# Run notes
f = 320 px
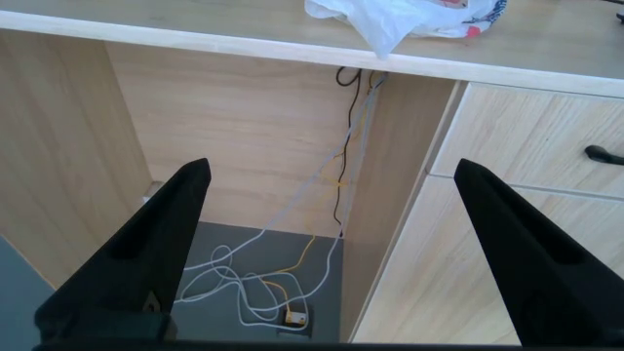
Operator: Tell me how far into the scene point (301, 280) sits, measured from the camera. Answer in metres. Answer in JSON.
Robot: {"value_m": 1.185}
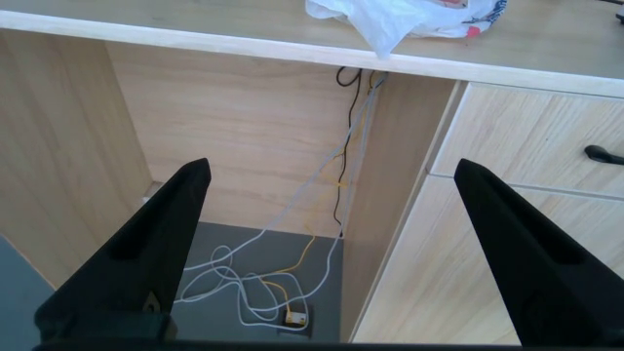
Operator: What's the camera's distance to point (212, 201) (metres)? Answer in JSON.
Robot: {"value_m": 1.250}
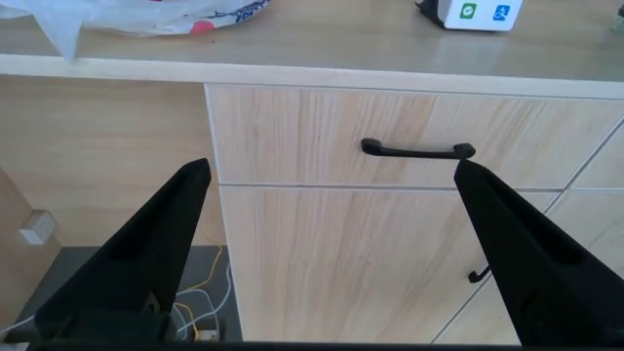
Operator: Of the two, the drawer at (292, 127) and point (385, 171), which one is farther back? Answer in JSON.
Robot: {"value": "point (385, 171)"}
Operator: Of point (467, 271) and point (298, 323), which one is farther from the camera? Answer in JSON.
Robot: {"value": "point (298, 323)"}
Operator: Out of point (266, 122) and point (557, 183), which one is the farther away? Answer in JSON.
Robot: {"value": "point (557, 183)"}
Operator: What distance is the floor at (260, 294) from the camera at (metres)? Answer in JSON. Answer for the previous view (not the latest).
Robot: {"value_m": 1.149}
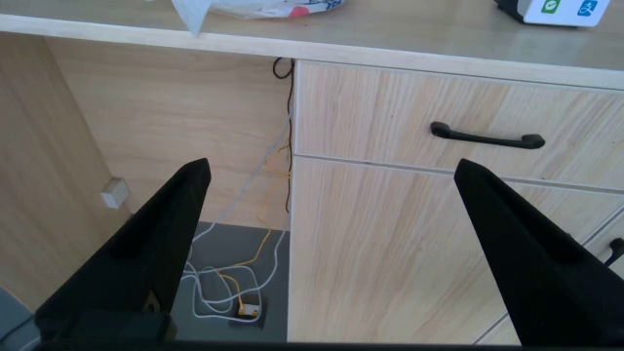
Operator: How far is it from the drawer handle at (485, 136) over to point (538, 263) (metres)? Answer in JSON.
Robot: {"value_m": 0.332}
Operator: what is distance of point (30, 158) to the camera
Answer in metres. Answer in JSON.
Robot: {"value_m": 0.894}
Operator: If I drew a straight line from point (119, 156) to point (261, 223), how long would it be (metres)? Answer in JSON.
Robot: {"value_m": 0.571}
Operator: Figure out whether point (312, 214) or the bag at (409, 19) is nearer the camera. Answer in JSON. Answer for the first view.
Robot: {"value": "bag at (409, 19)"}
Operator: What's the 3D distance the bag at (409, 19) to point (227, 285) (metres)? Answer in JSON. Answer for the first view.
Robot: {"value_m": 1.081}
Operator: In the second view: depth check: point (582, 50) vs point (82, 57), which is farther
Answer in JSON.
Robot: {"value": "point (82, 57)"}
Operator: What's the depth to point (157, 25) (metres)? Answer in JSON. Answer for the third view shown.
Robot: {"value_m": 0.298}
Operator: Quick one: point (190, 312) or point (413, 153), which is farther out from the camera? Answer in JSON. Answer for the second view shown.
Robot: {"value": "point (190, 312)"}
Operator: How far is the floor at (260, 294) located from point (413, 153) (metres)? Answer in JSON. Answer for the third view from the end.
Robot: {"value_m": 0.860}
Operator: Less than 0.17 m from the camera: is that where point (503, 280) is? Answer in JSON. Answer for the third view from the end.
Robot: {"value": true}
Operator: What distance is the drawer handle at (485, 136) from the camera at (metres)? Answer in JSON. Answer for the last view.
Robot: {"value_m": 0.380}
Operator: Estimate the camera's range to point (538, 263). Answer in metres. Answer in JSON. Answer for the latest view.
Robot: {"value_m": 0.087}
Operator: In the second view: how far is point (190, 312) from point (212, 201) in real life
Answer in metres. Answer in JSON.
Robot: {"value_m": 0.396}
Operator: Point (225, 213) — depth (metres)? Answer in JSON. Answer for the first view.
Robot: {"value_m": 1.287}
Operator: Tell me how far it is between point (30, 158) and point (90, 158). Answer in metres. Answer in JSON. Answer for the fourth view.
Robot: {"value_m": 0.208}
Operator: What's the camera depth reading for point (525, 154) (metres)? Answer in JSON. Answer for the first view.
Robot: {"value_m": 0.407}
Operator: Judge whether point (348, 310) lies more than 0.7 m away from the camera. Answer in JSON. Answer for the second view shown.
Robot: {"value": true}
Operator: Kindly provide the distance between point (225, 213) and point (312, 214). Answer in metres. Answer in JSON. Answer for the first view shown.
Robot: {"value_m": 0.346}
